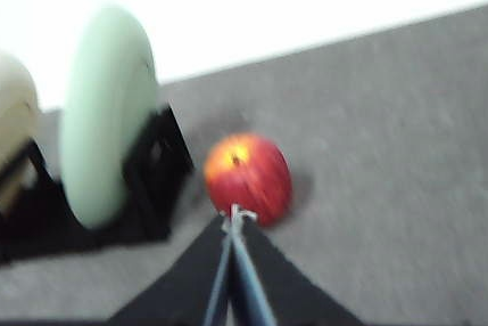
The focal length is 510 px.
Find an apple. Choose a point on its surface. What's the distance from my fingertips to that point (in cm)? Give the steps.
Where the fingertips would meet: pixel (237, 224), depth ~ 13.4 cm
Apple: pixel (245, 169), depth ~ 40.5 cm
Forward = object depth - fingertip depth = 40.5 - 13.4 = 27.1 cm
Right of the fingertips ~ 0.6 cm
Down from the fingertips ~ 0.9 cm
Distance = sqrt(forward**2 + right**2 + down**2) = sqrt(27.1**2 + 0.6**2 + 0.9**2) = 27.1 cm
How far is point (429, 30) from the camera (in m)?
0.698
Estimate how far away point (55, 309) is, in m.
0.415
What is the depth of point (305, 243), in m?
0.397
